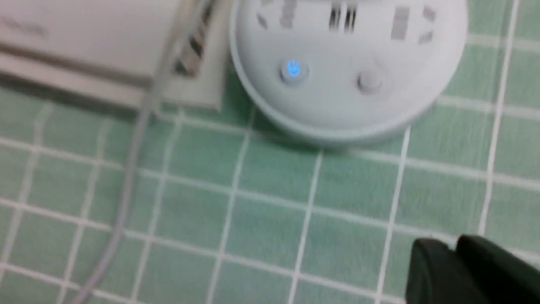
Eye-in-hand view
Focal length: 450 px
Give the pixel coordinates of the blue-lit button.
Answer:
293,70
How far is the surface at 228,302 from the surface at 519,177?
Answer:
185 mm.
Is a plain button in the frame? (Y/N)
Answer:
Y.
